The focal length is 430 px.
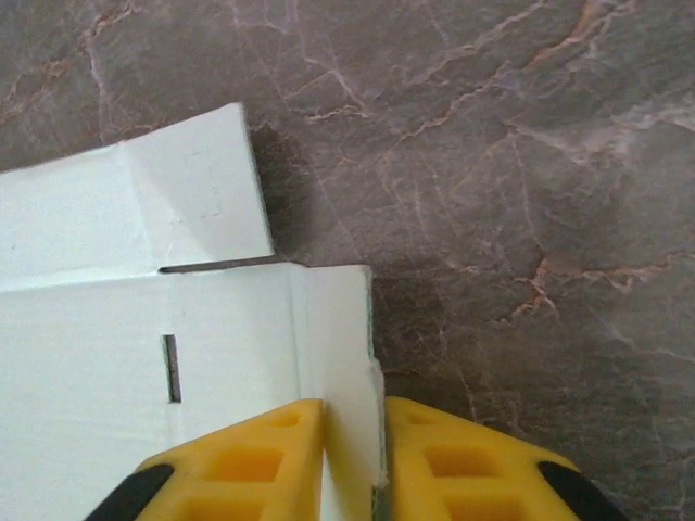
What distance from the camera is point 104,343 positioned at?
132 mm

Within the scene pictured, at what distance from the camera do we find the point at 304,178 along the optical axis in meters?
0.11

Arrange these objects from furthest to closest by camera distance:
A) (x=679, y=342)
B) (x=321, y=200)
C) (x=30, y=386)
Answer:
1. (x=30, y=386)
2. (x=321, y=200)
3. (x=679, y=342)

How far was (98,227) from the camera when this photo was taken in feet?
0.42

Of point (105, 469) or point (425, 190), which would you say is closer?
point (425, 190)

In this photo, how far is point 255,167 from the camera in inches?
4.36

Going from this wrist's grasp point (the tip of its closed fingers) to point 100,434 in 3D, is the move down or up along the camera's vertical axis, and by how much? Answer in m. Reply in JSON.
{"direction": "down", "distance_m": 0.022}

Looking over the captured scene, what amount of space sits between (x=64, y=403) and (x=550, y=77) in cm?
16.9

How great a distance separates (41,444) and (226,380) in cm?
8.5

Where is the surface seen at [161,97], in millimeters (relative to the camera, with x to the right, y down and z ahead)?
(-55, -46, 122)

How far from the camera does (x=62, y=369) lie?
0.14m

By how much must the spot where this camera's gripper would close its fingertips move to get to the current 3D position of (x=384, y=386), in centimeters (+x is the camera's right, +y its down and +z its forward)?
(0.7, -0.5, 0.7)

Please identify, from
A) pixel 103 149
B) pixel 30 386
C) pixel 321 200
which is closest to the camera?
pixel 321 200

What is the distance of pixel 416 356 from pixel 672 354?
49 mm

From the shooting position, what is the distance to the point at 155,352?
12.4cm

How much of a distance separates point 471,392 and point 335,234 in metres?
0.05

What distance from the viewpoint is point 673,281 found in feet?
0.26

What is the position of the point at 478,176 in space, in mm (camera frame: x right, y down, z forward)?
(27, -17, 90)

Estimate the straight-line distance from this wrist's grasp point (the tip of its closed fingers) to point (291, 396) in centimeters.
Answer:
2.1

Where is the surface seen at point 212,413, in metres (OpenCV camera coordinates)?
(-0.039, 0.043, 0.118)

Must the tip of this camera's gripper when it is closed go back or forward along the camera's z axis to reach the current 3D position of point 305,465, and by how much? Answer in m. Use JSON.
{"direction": "back", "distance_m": 0.028}

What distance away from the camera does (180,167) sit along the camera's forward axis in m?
0.11

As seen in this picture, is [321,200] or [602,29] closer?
[602,29]

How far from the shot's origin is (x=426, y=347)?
9.6cm

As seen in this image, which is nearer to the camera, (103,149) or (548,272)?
(548,272)

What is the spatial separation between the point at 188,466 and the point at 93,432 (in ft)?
0.32

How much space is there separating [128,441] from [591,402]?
12.9cm
